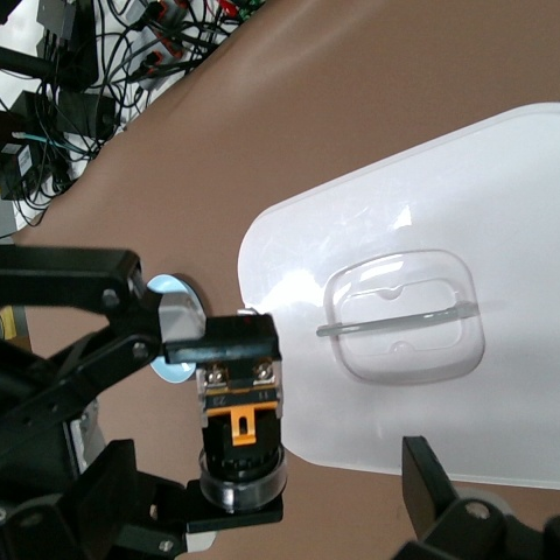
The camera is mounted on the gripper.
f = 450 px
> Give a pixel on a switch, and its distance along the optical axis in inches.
[237, 419], 6.4 inches
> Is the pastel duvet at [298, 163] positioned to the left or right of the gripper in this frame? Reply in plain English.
I can't answer that: there isn't a pastel duvet in the photo.
